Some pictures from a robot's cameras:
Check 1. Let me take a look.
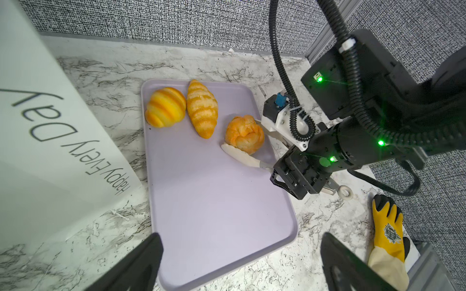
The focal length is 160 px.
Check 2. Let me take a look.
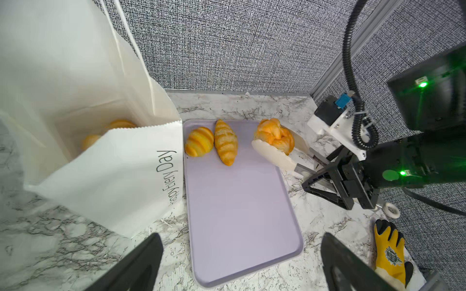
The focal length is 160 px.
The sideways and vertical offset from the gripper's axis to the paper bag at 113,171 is 11.5cm to the left and 0.3cm up.
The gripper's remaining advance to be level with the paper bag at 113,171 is 6.5cm.
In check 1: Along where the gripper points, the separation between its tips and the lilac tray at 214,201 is 17.4cm.
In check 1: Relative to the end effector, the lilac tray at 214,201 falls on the left.
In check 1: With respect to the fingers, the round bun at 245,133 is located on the right.
